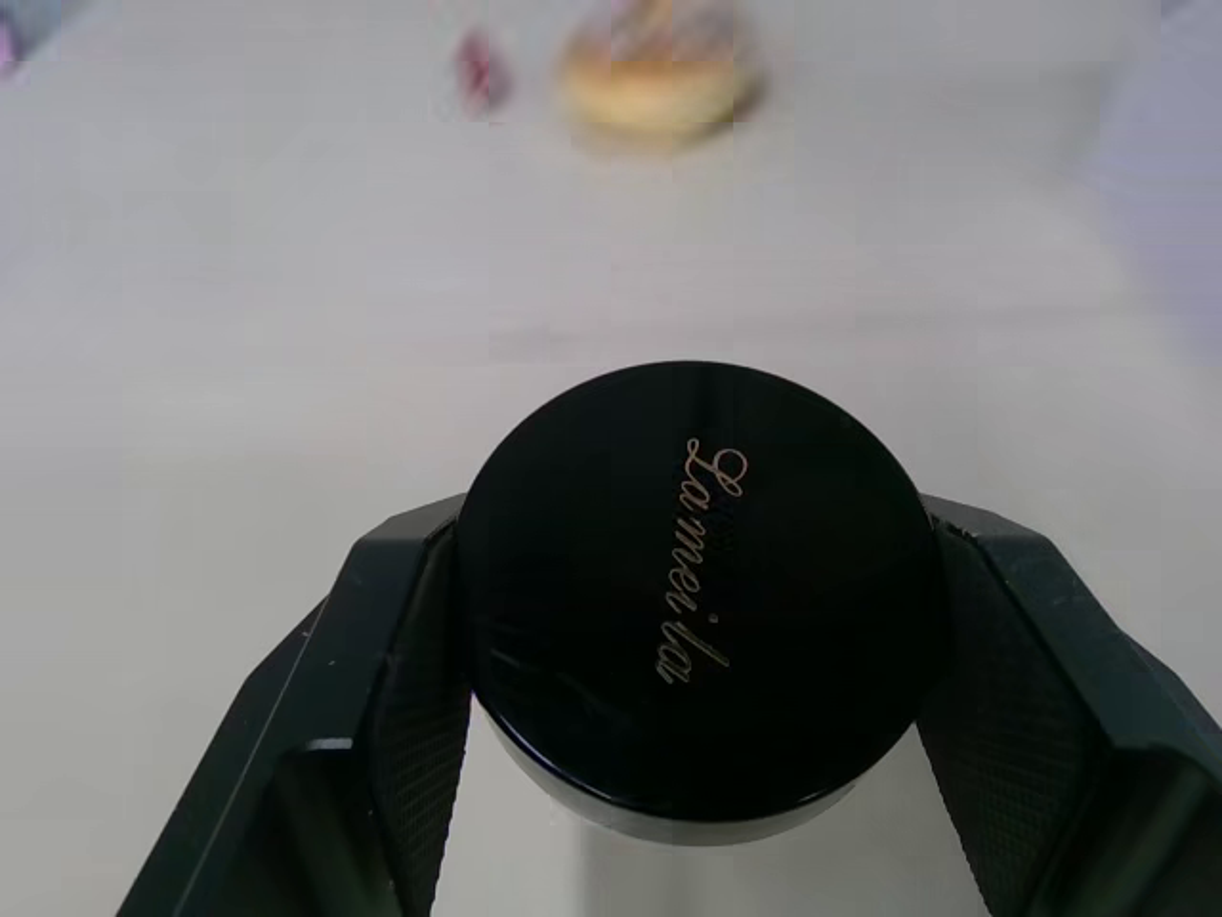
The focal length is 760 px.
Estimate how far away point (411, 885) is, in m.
0.066
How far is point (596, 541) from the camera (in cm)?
7.6
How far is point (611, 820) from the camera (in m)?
0.070
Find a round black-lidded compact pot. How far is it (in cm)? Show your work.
Position in the image: (697, 583)
Edge pixels: (664, 363), (738, 840)
Size in pixels = sqrt((738 - 664)^2 + (840 - 363)^2) = 483 px
True size ≈ 4.9 cm
Depth = focal length * true size / size in pixels = 760 * 4.9 / 483 = 7.7 cm
